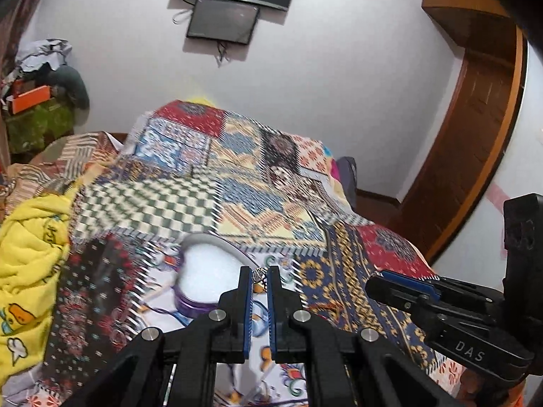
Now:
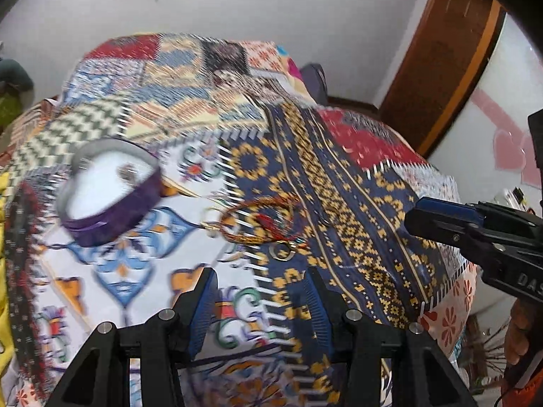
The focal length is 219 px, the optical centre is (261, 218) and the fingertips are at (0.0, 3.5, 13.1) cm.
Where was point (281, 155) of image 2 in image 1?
[332, 270]
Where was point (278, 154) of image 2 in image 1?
[330, 269]
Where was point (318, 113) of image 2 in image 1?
[359, 234]
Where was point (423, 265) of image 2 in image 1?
[418, 352]
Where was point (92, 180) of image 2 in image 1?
[198, 267]
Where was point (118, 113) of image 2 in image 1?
[211, 207]
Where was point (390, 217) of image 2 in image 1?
[400, 320]
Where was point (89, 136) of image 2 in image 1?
[183, 219]
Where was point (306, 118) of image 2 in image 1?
[352, 240]
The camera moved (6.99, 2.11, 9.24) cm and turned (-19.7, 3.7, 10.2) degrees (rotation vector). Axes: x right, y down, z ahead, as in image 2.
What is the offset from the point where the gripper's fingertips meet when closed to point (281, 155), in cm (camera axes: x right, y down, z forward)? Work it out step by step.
In image 1: (332, 270)
Lens distortion: too large to triangulate
Depth ≈ 24.2 cm
Right of the camera ≈ 2.3 cm
Down from the camera ≈ -7.2 cm
From the fingertips = (right, down, depth) - fingertips = (2.3, -7.2, 24.2) - (0.0, 3.5, 13.1) = (2.3, -10.7, 11.1) cm
Would the fingertips close on that exact spot? no
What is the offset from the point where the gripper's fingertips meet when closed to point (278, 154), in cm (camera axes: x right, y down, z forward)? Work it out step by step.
In image 1: (330, 269)
Lens distortion: too large to triangulate
Depth ≈ 24.0 cm
Right of the camera ≈ 1.9 cm
Down from the camera ≈ -7.3 cm
From the fingertips = (right, down, depth) - fingertips = (1.9, -7.3, 24.0) - (0.0, 3.5, 13.1) = (1.9, -10.8, 10.9) cm
Would the fingertips close on that exact spot? no
